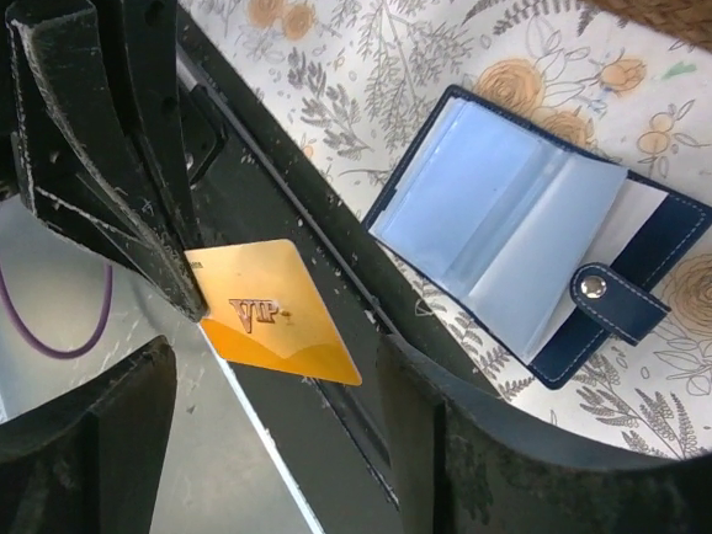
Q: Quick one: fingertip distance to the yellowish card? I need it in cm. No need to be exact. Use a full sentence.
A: The yellowish card sits 4 cm from the gripper's fingertips.
